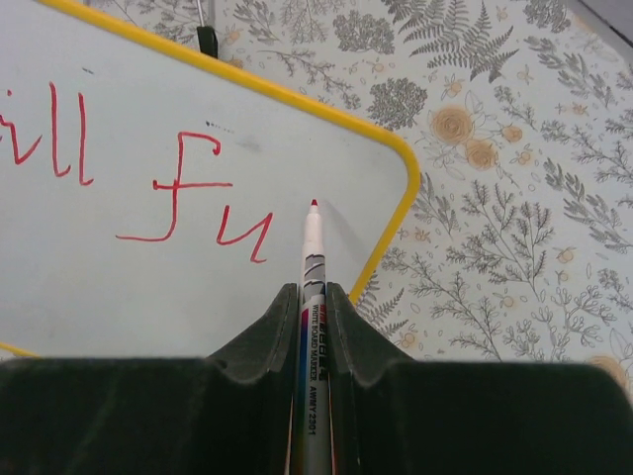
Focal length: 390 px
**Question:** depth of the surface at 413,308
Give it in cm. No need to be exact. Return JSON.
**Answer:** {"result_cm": 35}

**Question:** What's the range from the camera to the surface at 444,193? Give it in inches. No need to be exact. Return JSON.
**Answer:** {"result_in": 14}

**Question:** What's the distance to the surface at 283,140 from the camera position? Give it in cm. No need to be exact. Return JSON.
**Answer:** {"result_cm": 20}

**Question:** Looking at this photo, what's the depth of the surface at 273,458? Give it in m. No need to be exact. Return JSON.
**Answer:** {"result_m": 0.07}

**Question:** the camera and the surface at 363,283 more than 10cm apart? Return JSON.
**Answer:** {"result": true}

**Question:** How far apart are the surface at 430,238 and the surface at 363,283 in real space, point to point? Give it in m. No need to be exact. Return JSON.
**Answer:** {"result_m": 0.15}

